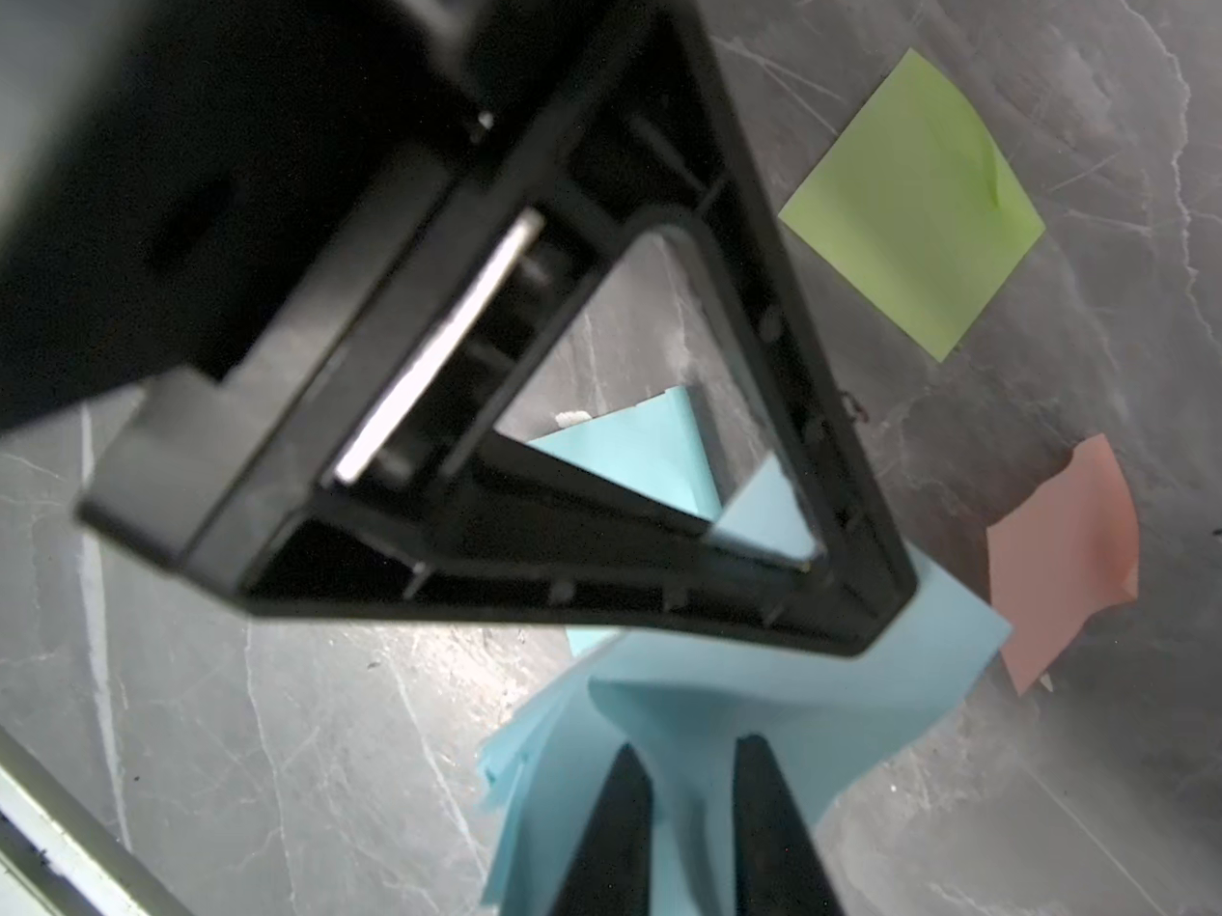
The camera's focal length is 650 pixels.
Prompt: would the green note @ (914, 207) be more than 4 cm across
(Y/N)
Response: Y

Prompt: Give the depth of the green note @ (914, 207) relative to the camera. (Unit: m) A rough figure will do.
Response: 0.23 m

